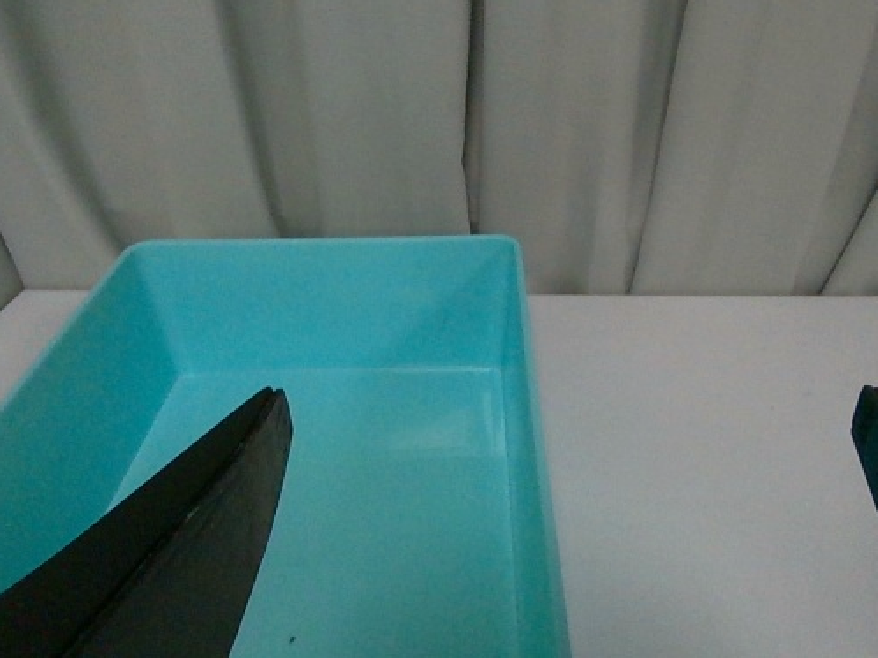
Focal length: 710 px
Measured left/right from the fingertips, the turquoise plastic bin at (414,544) sits 2.0 inches to the left.
